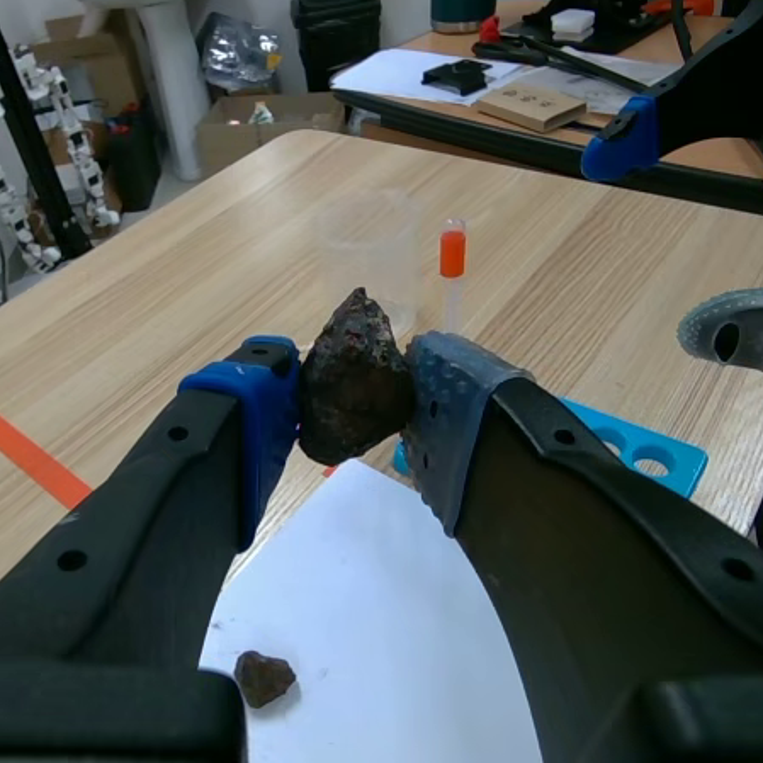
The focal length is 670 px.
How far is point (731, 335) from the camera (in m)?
0.196
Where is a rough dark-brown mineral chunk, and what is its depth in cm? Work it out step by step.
Position in the image: (356, 376)
Endpoints: (301, 395), (400, 354)
Size in the image = √((400 - 301)² + (395 - 354)²) = 107 px
Physical size ≈ 2.3 cm
Distance = focal length · physical size / size in the image = 670 · 2.3 / 107 = 14.4 cm
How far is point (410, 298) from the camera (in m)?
0.504
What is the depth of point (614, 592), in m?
0.087
